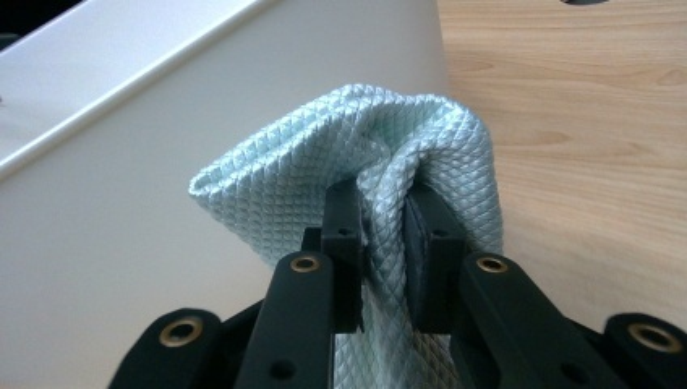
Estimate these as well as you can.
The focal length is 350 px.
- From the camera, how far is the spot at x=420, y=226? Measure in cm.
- About 8.1 centimetres
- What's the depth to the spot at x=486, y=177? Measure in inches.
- About 3.7 inches
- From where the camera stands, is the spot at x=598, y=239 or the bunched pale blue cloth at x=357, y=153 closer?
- The bunched pale blue cloth at x=357, y=153
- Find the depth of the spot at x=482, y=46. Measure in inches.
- About 11.3 inches
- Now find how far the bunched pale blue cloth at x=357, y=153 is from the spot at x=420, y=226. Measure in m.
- About 0.027 metres
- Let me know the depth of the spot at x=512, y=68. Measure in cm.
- About 25.7 centimetres
